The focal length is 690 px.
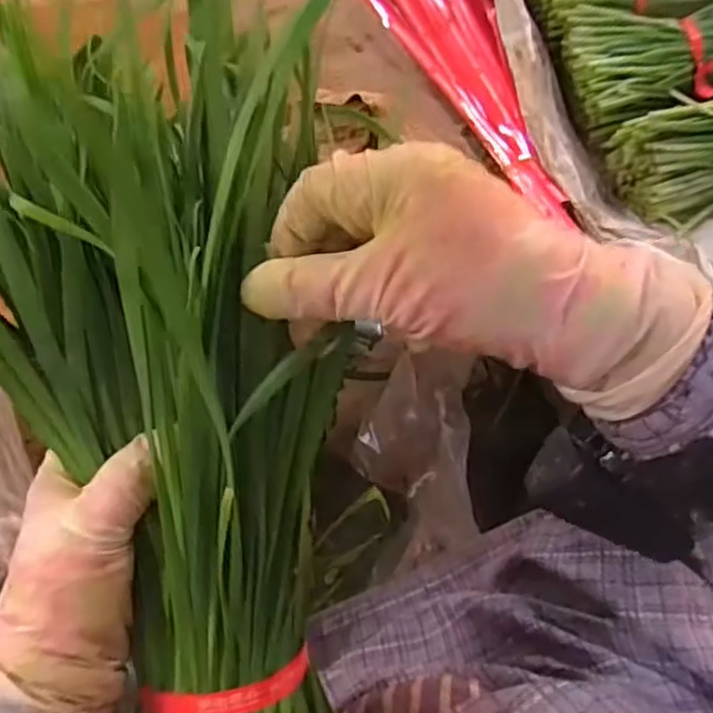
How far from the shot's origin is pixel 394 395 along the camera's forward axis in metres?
0.610

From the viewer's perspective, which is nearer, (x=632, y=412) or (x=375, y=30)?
(x=632, y=412)

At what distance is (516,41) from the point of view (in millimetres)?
610

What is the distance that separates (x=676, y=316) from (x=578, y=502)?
9.7cm

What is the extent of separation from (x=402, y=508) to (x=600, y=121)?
0.449 m

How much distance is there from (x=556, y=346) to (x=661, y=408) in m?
0.043

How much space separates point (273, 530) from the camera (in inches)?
11.15

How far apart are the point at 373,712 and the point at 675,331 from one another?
26.9 cm

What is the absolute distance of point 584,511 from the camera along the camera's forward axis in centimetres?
28.9

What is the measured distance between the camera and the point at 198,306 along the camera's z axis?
0.841ft

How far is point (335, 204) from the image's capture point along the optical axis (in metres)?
0.242

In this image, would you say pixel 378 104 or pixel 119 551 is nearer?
pixel 119 551

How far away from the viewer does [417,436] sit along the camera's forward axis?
24.56 inches

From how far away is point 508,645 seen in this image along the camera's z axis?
18.60 inches

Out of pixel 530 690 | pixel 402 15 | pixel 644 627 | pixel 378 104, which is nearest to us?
pixel 530 690

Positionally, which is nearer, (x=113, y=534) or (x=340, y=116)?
(x=113, y=534)

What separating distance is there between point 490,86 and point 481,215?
43.8 cm

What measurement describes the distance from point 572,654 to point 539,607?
1.46 inches

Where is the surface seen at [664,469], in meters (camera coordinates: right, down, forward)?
(0.120, 0.044, 0.266)

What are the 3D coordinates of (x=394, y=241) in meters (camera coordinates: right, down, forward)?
(0.013, -0.039, 0.231)

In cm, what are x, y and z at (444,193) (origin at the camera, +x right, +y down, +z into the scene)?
(2.9, -5.4, 22.6)

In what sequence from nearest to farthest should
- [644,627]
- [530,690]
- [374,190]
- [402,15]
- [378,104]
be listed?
[374,190] < [530,690] < [644,627] < [378,104] < [402,15]

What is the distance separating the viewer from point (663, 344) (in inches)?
8.76
